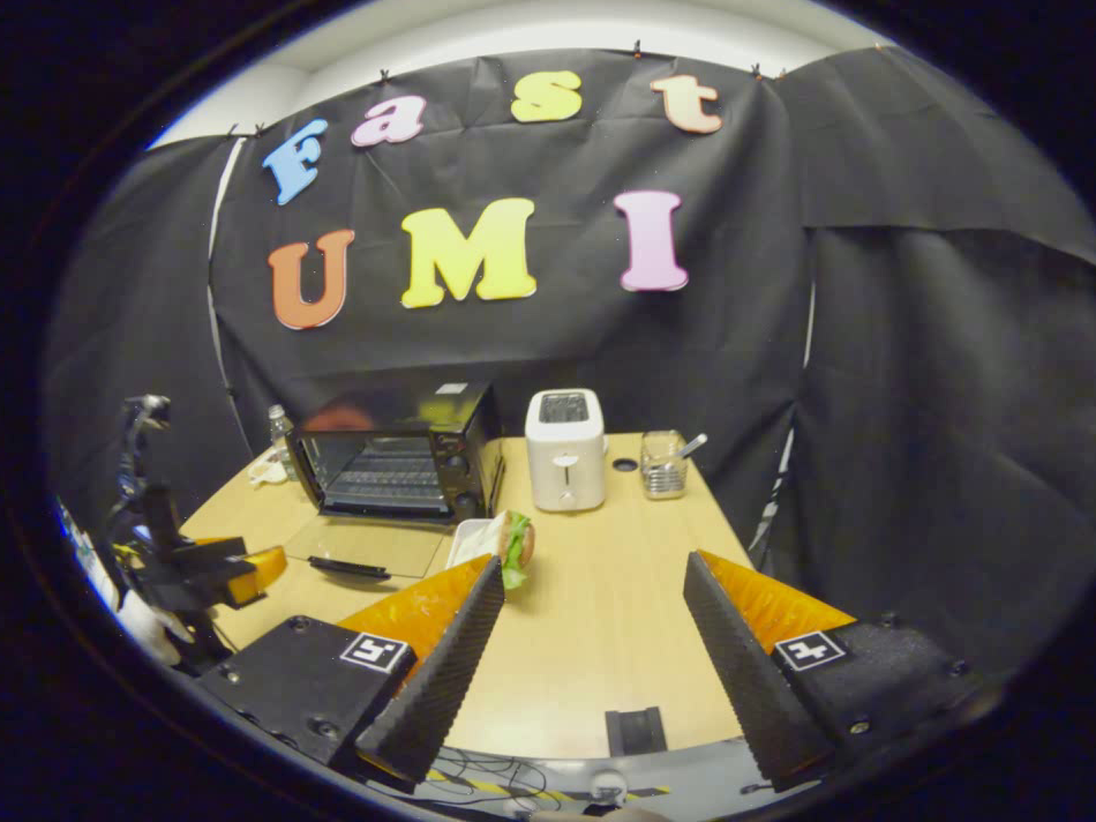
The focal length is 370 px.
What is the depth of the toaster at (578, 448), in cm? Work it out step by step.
Real span ≈ 12.9 cm
Opposite edges: (528, 454), (607, 446)
Apparent span = √((607 - 528)² + (454 - 446)²) = 79 px
Distance = focal length × real span / apparent span = 370 × 12.9 / 79 = 60.4 cm
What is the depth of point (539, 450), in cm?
58.2
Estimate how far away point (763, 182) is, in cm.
71.8
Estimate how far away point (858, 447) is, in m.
0.679
